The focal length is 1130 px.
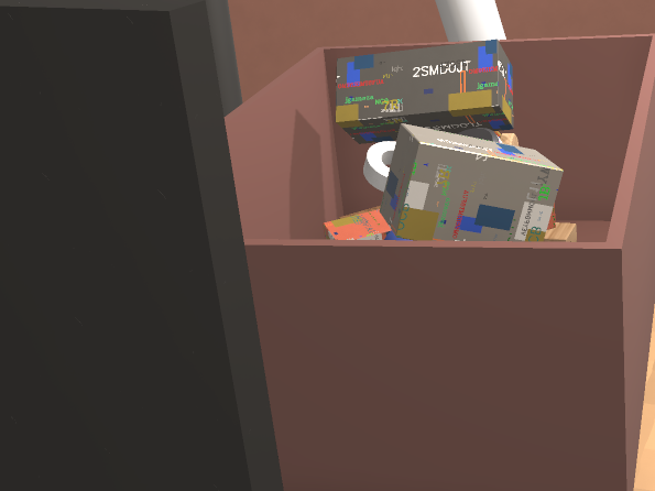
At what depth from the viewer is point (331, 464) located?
82.8cm

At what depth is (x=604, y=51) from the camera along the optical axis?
1231mm

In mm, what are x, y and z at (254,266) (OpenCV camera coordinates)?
(-50, 15, 781)

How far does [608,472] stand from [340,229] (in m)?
0.317

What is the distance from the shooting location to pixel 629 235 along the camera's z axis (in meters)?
0.754

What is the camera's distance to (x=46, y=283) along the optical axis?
21.05 inches

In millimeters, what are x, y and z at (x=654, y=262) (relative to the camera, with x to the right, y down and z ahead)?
(320, 17, 1088)

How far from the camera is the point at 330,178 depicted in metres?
1.363

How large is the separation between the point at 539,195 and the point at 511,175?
2.9cm

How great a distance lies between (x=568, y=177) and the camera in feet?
4.270

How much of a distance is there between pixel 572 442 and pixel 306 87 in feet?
2.092

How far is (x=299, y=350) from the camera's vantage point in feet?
2.615

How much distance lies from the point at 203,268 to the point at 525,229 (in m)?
0.455

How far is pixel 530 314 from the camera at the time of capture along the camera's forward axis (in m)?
0.731

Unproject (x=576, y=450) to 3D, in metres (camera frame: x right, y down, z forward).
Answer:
(0.169, 0.140, 0.760)

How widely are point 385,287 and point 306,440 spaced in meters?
0.145

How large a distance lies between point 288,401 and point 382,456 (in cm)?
7.8

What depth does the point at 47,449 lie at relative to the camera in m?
0.590
